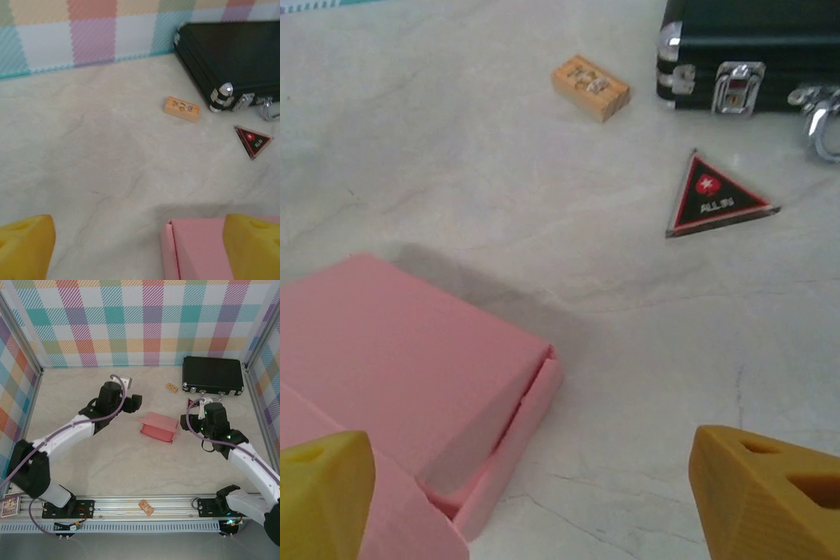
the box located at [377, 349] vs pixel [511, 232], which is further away pixel [511, 232]
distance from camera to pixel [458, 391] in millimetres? 202 mm
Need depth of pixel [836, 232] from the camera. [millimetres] 285 mm
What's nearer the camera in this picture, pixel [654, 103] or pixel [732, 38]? pixel [732, 38]
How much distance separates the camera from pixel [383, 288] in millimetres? 257 mm
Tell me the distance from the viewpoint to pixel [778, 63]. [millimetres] 283 mm
